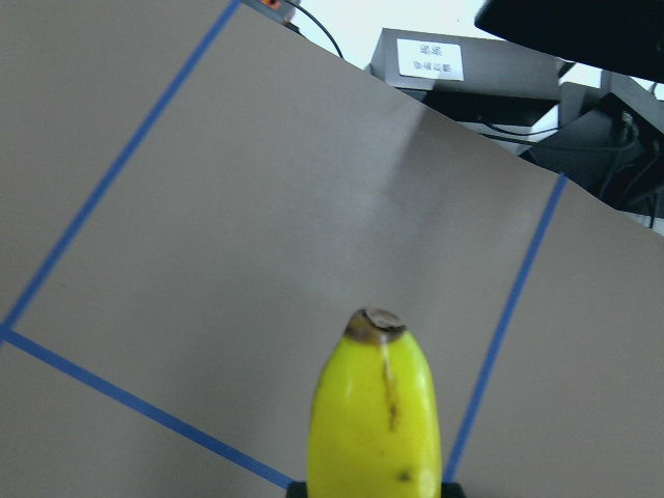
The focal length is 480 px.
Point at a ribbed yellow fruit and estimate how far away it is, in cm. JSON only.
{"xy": [375, 435], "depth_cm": 13.4}
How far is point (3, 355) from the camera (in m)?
0.395
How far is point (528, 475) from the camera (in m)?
0.451
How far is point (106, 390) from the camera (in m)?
0.403
